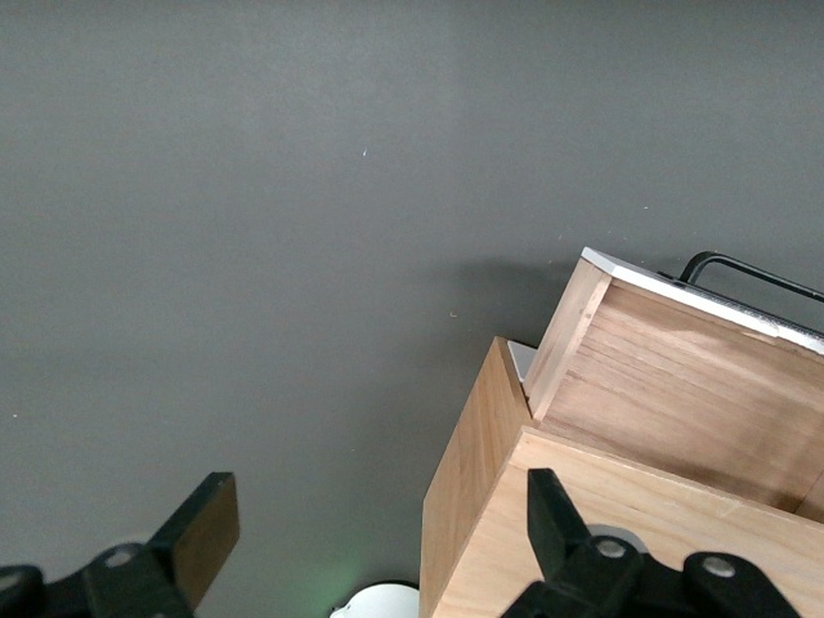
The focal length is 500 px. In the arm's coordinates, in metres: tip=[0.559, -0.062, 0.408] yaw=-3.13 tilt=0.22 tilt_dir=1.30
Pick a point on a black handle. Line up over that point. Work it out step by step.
Black handle: at (704, 258)
Where the gripper would land: (429, 259)
Gap right in the picture ~ 0.227 m
Gap up in the picture ~ 0.028 m
Picture right, in the arm's axes = (cos(yaw), sin(yaw)) = (cos(-3.13), sin(-3.13)) = (-1.000, -0.012)
Picture up, in the arm's axes = (-sin(yaw), cos(yaw)) = (0.012, -1.000)
Move = gap right * picture right + gap up * picture up = 0.227 * (-1.000, -0.012) + 0.028 * (0.012, -1.000) = (-0.227, -0.031) m
Goal = tip + move = (0.559, -0.062) + (-0.227, -0.031) = (0.332, -0.093) m
Length of the move = sqrt((-0.227)**2 + (-0.031)**2) = 0.229 m
Lined up already (within 0.02 m)? 0.229 >= 0.02, so no
